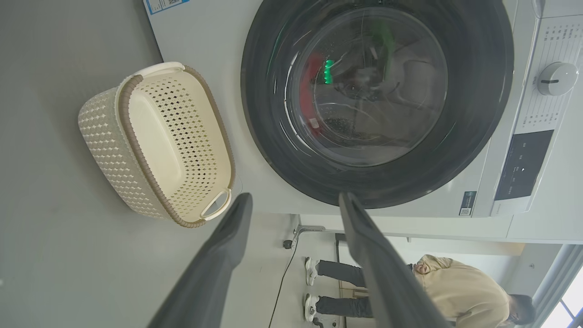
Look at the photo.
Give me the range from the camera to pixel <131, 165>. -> 0.291 meters
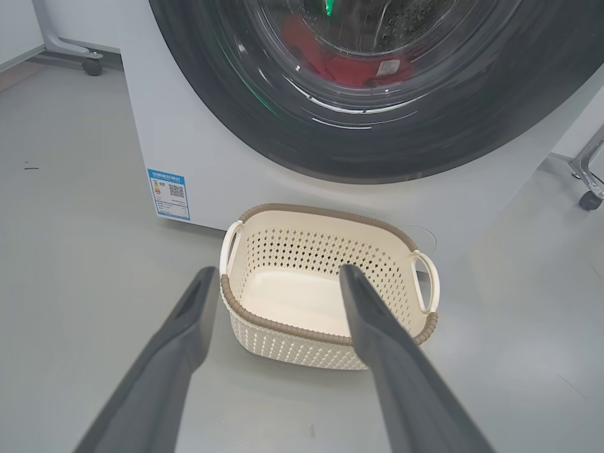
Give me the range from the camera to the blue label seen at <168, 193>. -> 0.446 meters
